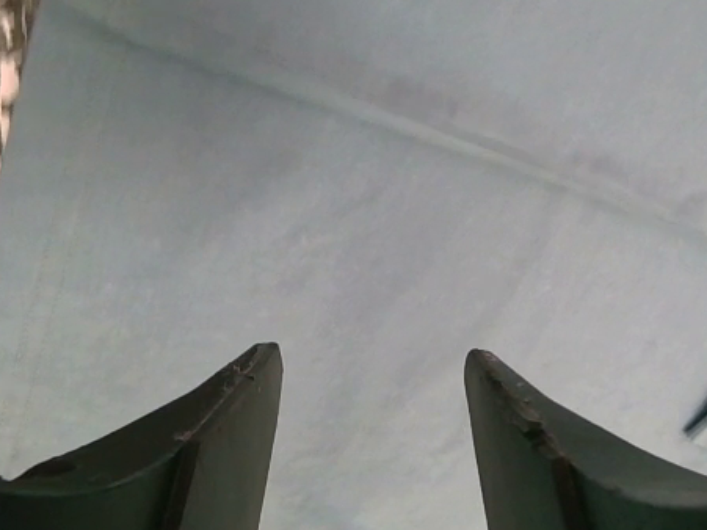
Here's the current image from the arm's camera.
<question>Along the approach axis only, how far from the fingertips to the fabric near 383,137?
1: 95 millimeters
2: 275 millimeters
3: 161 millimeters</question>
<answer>1</answer>
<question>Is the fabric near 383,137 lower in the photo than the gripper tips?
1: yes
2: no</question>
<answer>2</answer>
